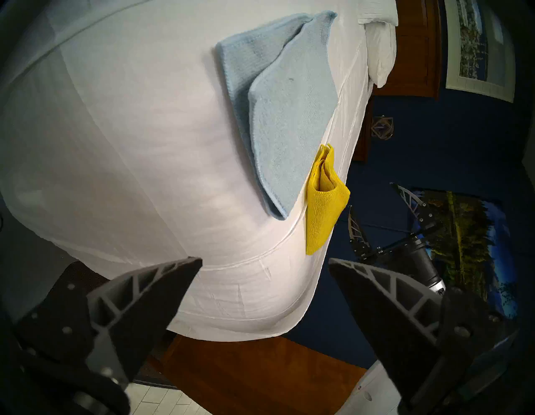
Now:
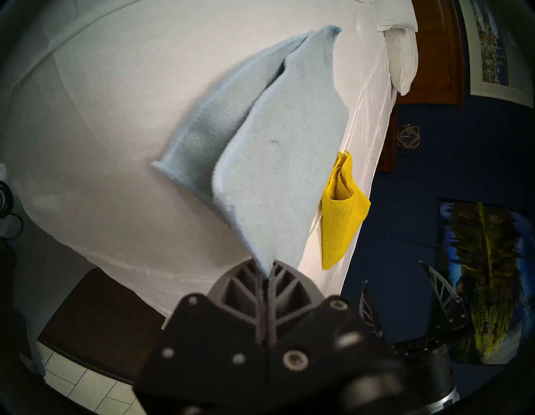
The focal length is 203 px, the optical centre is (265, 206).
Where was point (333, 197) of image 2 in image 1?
[317, 188]
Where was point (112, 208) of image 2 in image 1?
[112, 203]
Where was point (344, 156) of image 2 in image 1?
[327, 149]
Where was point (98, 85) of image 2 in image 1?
[110, 82]
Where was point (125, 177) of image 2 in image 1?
[131, 173]
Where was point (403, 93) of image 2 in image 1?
[379, 85]
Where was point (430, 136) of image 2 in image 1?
[403, 127]
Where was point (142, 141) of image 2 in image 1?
[152, 138]
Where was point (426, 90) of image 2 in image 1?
[401, 82]
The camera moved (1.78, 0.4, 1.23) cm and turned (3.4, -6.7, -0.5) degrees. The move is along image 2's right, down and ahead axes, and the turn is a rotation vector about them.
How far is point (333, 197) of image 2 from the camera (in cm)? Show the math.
Match in image 1: (317, 188)
Lens distortion: small
Corrected for the turn = (317, 188) rotated by (-3.4, 6.7, 0.5) degrees = (343, 200)
Parallax in x = 343 - 333 = 10 px
Pixels from centre = 343 - 265 = 78 px
Depth = (focal length * move right - pixels from centre * move ahead) / parallax = (203 * 1.78 - 78 * 1.23) / 10 = (361.34 - 95.94) / 10 = 265.4 / 10 = 26.5 cm
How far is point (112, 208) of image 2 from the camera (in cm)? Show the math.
Match in image 1: (112, 203)
Lens distortion: too large to triangulate
Estimated depth ≈ 14.6 cm
